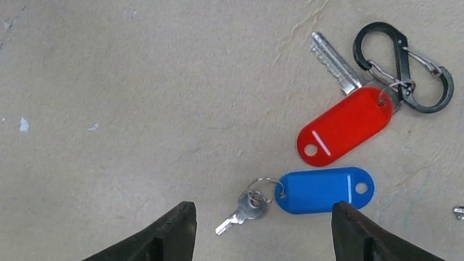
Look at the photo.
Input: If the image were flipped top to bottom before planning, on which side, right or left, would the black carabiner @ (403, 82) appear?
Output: Right.
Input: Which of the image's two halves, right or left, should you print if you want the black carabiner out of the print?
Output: Left.
